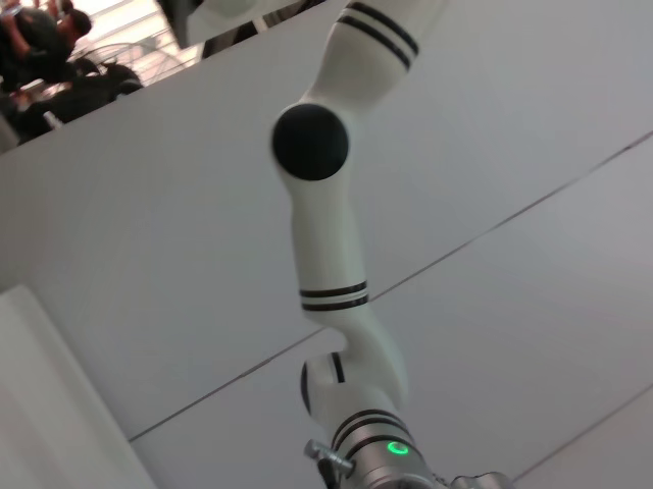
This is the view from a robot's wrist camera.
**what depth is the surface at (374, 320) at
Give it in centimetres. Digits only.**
54.7

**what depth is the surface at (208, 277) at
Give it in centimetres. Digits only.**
82.2

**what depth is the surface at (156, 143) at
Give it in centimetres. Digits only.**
78.8

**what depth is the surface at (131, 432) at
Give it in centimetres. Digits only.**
81.3

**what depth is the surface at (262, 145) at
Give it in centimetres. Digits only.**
82.6

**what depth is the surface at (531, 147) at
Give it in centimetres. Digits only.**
92.4

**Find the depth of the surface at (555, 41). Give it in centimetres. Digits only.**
92.7

